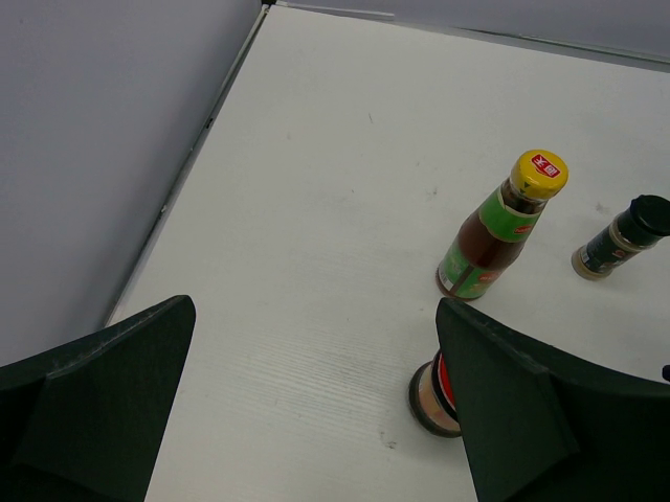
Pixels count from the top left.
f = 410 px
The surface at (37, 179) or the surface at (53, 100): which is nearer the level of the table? the surface at (37, 179)
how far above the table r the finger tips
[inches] about 9.8 inches
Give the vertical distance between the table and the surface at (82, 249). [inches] about 1.3 inches
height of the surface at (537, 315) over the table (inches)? about 0.0 inches
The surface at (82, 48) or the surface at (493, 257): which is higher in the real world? the surface at (82, 48)
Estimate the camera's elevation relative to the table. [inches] about 15.4 inches
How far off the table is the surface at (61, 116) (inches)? about 5.3 inches
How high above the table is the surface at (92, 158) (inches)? about 3.2 inches
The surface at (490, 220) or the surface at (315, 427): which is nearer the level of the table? the surface at (315, 427)
